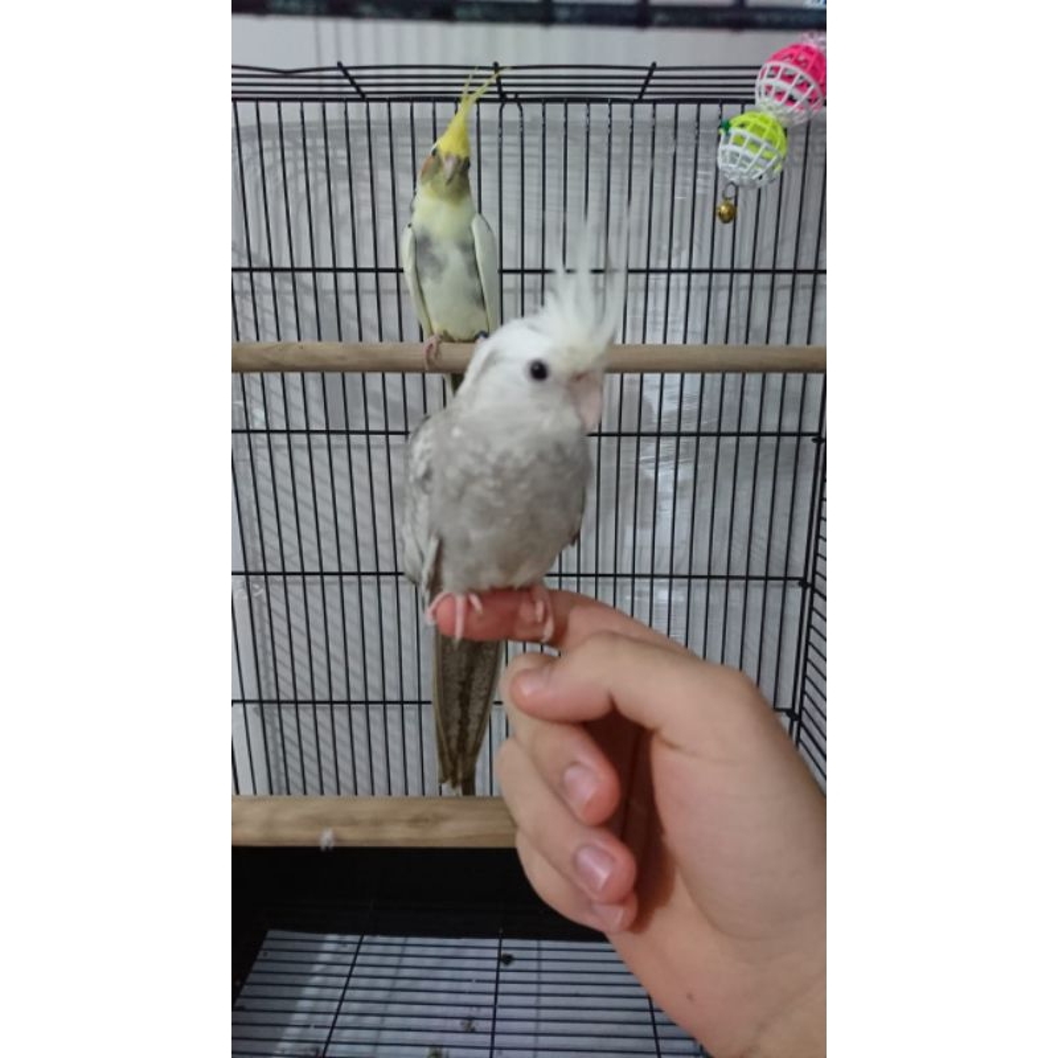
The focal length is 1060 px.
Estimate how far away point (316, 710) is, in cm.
92.5
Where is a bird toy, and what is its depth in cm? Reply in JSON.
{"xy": [771, 119], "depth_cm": 62.7}
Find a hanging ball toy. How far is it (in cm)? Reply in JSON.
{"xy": [794, 83], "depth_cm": 60.5}
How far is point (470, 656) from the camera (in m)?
0.518
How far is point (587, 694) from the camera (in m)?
0.418
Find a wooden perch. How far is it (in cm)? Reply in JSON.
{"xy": [459, 357], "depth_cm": 59.0}
